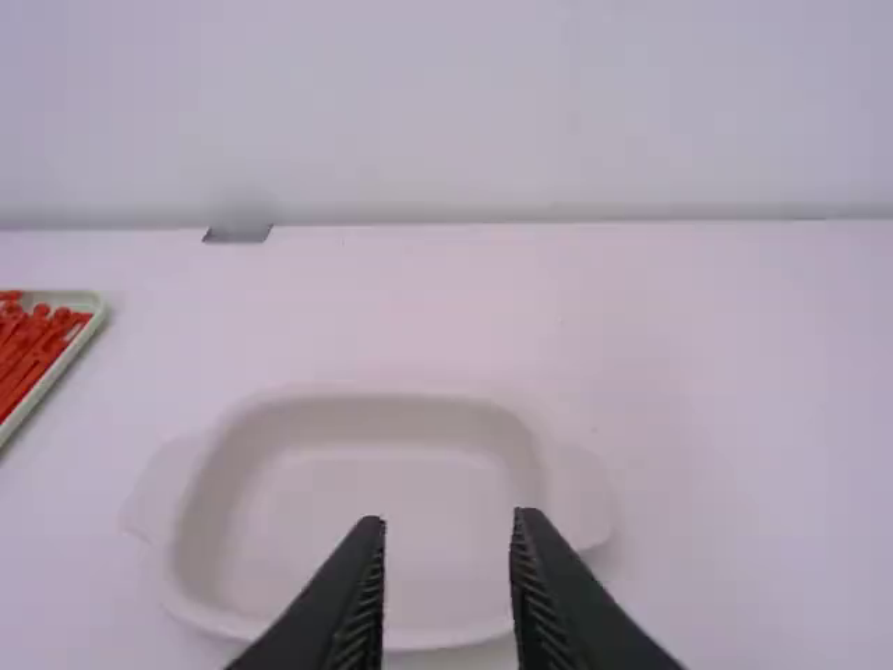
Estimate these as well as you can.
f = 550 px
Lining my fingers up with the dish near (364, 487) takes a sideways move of 50 mm left.
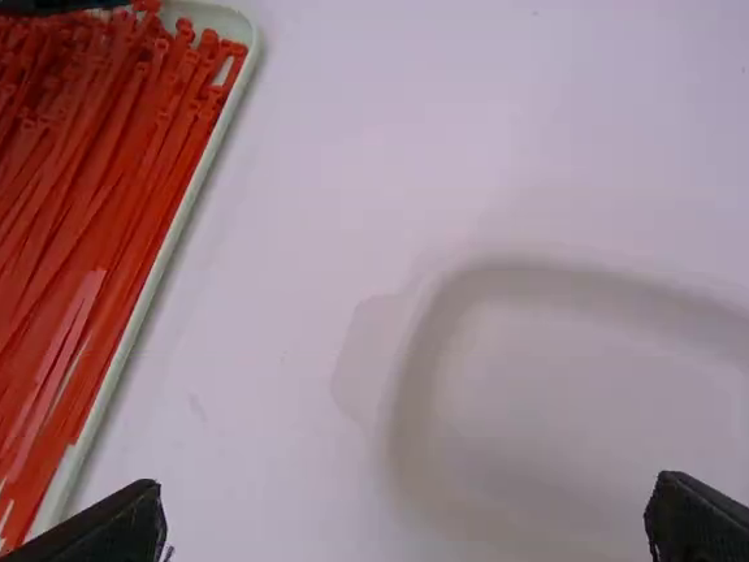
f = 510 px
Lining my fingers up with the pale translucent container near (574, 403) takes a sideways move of 81 mm right.
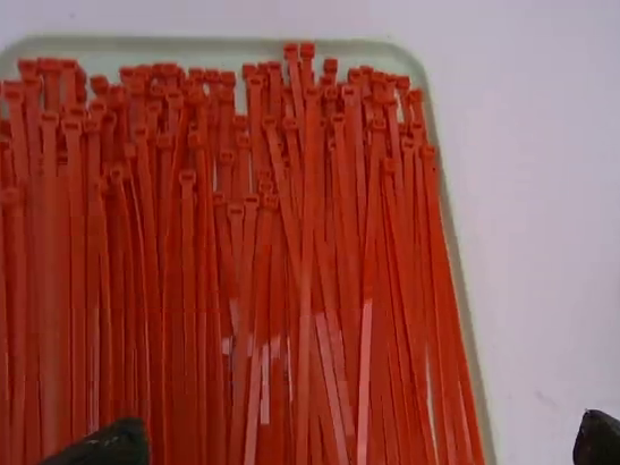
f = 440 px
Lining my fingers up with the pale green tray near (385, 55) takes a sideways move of 17 mm right.
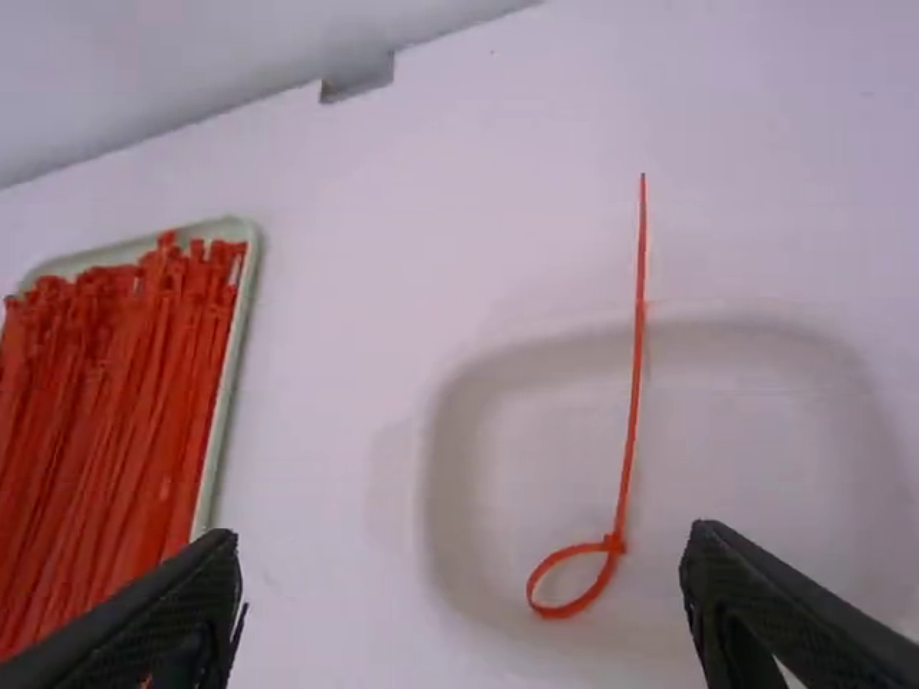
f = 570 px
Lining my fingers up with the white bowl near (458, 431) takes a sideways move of 3 mm left.
